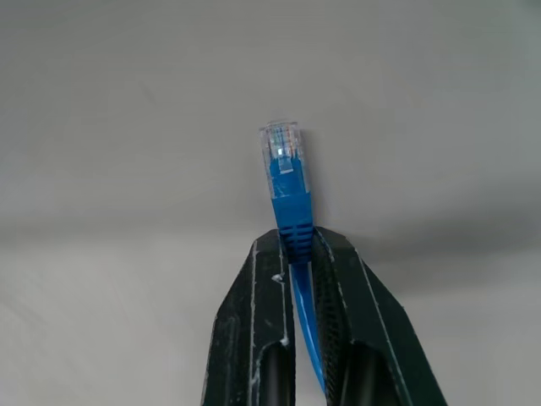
Please determine how far apart the point at <466, 244> and the point at <161, 277> are. Give it in cm. No need to be exact. Just the number.
=> 10
The point at <153, 232> is how far from the camera, in cm? No need to be exact. Just the number.
=> 11
need distance the point at <286, 201> to the point at <153, 232>
Give it in cm. No need to be exact. Just the number.
=> 4
